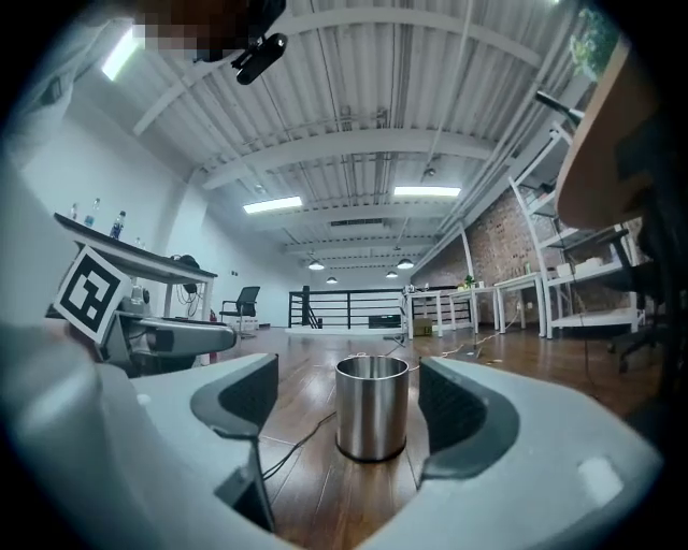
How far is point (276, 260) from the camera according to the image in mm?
5286

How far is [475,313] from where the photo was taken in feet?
7.309

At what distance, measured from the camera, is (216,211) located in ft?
9.133

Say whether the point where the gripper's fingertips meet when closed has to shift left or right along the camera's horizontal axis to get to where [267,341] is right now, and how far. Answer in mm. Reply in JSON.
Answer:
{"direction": "left", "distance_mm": 1276}

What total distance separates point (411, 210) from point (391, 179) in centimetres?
99.4

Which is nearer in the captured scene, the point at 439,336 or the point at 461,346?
the point at 461,346

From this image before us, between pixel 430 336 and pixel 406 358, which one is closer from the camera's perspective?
pixel 406 358

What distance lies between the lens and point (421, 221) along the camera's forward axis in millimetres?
4375

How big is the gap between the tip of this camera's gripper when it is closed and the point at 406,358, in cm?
161.7

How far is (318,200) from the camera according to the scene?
3.519 meters

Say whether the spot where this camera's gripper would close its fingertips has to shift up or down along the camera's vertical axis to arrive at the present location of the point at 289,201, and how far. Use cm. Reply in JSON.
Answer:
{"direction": "up", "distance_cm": 136.6}

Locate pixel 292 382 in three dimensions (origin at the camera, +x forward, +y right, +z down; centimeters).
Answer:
(91.6, -34.9, 70.4)

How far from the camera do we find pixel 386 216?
3.655 meters

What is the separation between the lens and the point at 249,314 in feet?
8.675

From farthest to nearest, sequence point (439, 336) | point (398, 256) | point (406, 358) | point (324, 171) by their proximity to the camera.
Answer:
1. point (398, 256)
2. point (324, 171)
3. point (439, 336)
4. point (406, 358)

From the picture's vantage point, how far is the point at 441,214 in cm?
348.0

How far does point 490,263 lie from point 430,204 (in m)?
1.943

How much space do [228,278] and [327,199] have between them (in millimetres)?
2923

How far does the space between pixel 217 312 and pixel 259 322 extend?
5.124ft

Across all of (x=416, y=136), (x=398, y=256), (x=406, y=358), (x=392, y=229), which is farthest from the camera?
(x=398, y=256)

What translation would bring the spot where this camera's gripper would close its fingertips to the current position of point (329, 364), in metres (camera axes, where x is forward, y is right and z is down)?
(1.224, -0.144, 0.744)

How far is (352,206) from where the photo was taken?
12.330 ft

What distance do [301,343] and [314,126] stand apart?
323.3 centimetres

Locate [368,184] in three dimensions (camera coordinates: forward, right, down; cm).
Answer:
(305.8, 44.7, -187.7)

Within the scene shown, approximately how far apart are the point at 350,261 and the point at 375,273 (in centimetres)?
114.9

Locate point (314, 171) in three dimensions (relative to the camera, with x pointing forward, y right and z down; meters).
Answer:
(2.683, -0.595, -1.939)

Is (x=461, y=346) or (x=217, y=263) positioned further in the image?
(x=217, y=263)
